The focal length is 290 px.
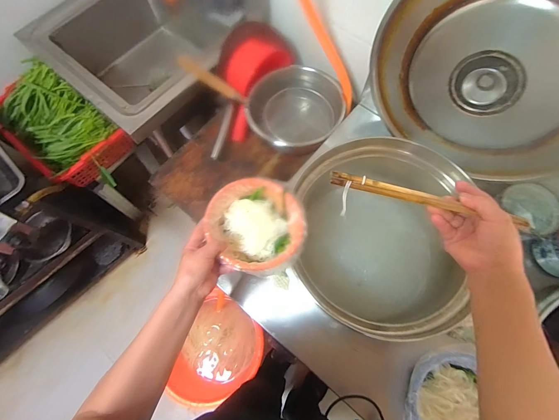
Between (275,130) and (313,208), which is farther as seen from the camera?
(275,130)

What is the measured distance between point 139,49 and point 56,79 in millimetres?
330

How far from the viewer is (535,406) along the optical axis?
1.031 ft

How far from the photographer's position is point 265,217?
2.010 feet

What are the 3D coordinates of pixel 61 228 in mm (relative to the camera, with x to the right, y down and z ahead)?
(-912, 79, 1232)

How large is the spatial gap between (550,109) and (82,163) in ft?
4.121

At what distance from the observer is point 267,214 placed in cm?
61.4

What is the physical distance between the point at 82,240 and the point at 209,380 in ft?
2.521

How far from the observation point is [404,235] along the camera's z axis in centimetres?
86.3

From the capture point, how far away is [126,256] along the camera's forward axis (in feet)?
5.027

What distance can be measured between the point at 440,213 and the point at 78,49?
53.33 inches

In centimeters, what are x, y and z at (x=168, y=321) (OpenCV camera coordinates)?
(-17.4, 17.5, 46.3)

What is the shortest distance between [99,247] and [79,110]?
1.950ft

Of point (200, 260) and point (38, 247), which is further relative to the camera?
point (38, 247)

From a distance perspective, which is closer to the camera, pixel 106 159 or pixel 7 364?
pixel 106 159

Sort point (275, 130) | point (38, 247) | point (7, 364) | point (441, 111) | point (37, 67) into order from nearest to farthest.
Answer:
point (441, 111), point (275, 130), point (37, 67), point (38, 247), point (7, 364)

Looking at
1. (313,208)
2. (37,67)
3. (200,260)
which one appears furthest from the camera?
(37,67)

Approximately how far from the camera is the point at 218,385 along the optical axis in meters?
1.190

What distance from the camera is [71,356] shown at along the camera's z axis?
5.302ft

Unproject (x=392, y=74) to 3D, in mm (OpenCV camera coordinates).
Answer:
(251, -301, 658)

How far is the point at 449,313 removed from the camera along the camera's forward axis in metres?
0.623

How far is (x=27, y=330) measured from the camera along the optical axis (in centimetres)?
148.1

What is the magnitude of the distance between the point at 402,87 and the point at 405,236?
417 millimetres
